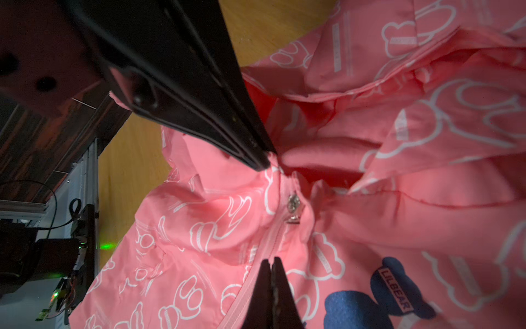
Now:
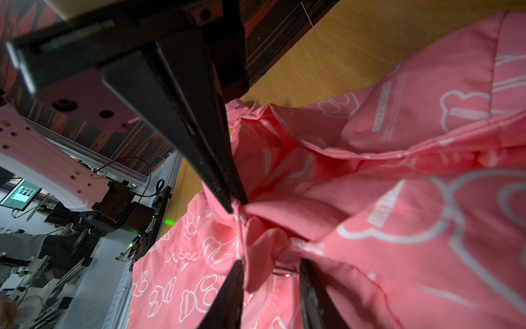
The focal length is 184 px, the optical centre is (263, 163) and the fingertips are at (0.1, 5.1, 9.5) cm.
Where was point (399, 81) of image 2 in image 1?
[345, 21]
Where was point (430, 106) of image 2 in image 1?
[375, 39]
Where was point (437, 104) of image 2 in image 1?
[379, 36]
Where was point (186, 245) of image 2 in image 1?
[144, 262]
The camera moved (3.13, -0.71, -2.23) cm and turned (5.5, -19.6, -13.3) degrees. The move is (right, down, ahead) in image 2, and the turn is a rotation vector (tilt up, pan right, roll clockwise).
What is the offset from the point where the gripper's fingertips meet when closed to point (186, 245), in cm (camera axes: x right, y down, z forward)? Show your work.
Match in image 1: (144, 262)
Lens distortion: small, but non-square pixels can throw off triangulation
Estimated depth ≈ 29.9 cm
Right of the camera ≈ -12.6 cm
Down from the camera ≈ 12.5 cm
Offset = (right, down, depth) − fingertips = (-12.6, 12.5, 29.9) − (0.1, 5.1, 9.5) = (-12.7, 7.4, 20.4) cm
Between the fingers? no
